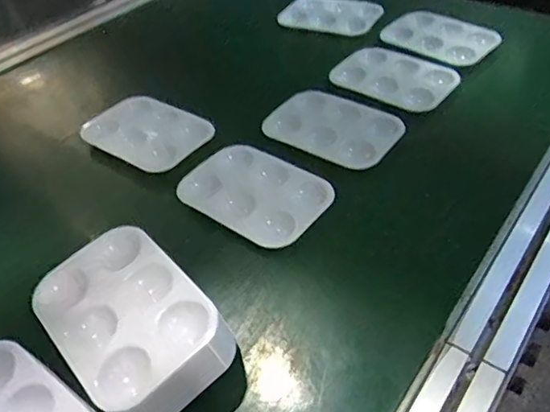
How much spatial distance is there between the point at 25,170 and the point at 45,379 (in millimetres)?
330

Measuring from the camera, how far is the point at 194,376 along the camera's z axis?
35.1 centimetres

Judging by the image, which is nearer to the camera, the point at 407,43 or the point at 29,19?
the point at 407,43

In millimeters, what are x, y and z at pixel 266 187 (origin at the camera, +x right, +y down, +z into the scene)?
(-7, -16, 457)

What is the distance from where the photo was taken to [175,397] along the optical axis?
13.54 inches

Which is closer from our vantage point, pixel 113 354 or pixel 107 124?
pixel 113 354

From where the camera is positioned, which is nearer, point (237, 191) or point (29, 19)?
point (237, 191)

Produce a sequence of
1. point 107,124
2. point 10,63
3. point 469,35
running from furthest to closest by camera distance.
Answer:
point 10,63, point 469,35, point 107,124

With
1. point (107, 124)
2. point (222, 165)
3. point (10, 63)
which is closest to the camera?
point (222, 165)

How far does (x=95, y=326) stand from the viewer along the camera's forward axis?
1.121 feet

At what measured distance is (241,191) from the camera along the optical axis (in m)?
0.454

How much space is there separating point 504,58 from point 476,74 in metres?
0.062

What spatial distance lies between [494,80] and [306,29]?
0.278 metres

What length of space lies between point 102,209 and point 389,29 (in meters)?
0.395

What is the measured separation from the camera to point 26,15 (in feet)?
4.750

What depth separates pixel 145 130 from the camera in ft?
1.735

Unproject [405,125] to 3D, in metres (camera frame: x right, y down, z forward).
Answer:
(0.125, -0.077, 0.499)

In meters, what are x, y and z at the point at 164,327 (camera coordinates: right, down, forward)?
(-0.069, 0.076, 0.333)

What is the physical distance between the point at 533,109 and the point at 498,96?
0.197 feet

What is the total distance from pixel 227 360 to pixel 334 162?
20.2cm

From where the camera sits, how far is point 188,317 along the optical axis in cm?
33.3

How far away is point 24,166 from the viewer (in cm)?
58.4

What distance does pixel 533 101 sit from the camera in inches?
26.79
